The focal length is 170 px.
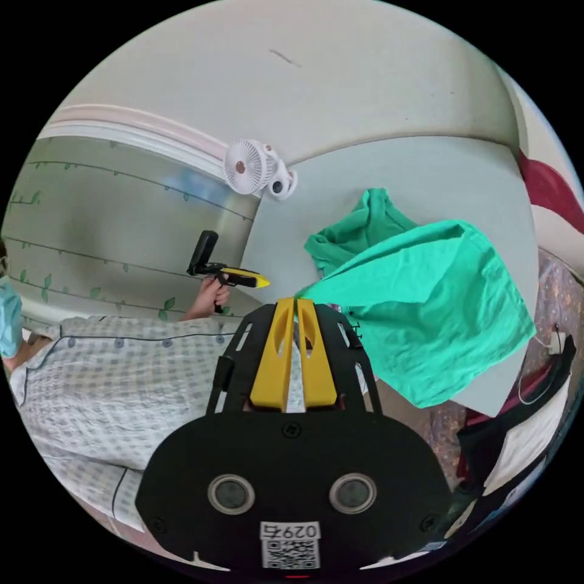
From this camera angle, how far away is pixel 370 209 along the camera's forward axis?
267 mm

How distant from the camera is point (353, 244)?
287 mm
